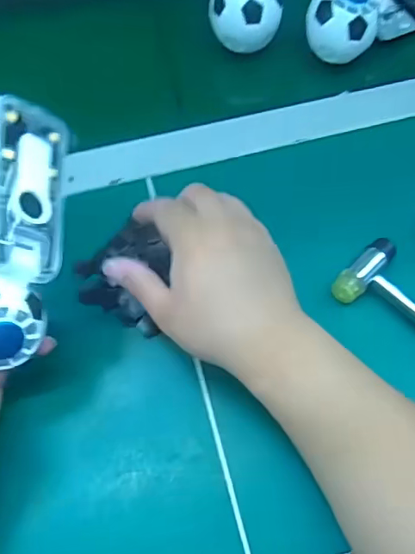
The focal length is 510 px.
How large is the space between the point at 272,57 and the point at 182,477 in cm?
42.6

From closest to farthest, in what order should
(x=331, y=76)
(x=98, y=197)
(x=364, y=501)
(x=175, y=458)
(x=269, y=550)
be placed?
(x=364, y=501) → (x=269, y=550) → (x=175, y=458) → (x=98, y=197) → (x=331, y=76)

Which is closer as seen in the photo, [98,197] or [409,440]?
[409,440]

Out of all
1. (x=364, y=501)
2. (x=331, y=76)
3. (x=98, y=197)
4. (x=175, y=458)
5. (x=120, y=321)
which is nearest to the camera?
(x=364, y=501)

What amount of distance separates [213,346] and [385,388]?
0.384 feet

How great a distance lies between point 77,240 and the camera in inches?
17.72

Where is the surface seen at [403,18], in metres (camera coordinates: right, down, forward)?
(0.186, -0.233, 0.529)

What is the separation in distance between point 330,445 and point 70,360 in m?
0.217

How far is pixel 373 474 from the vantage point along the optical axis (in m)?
0.297

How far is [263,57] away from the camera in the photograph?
0.570m

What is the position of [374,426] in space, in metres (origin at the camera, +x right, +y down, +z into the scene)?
(0.106, 0.096, 0.304)

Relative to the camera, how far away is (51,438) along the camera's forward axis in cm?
38.3

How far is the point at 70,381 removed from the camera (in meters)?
0.402

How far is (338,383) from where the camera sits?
1.023ft

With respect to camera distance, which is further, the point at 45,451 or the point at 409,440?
the point at 45,451

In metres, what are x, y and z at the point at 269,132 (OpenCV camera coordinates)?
(0.057, -0.124, 0.496)

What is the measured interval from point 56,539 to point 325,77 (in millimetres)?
493

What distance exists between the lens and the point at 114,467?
1.239 feet

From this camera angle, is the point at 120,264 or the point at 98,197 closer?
the point at 120,264

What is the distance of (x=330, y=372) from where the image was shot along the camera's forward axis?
314mm

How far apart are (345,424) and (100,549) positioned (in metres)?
0.209

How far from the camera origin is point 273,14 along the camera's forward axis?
508 millimetres

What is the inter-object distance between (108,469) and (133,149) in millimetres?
288
